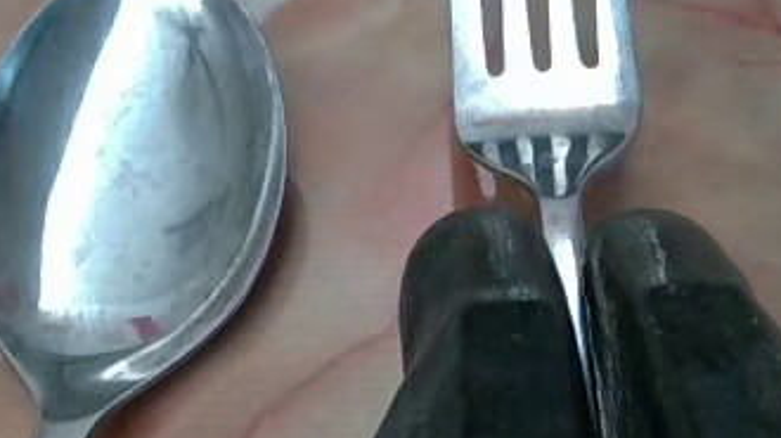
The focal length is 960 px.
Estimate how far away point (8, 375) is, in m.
0.120
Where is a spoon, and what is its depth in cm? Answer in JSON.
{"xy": [128, 157], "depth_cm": 11.8}
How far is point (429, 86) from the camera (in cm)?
14.5
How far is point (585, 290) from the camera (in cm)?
11.0
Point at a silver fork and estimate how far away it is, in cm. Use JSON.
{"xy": [547, 124], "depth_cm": 13.2}
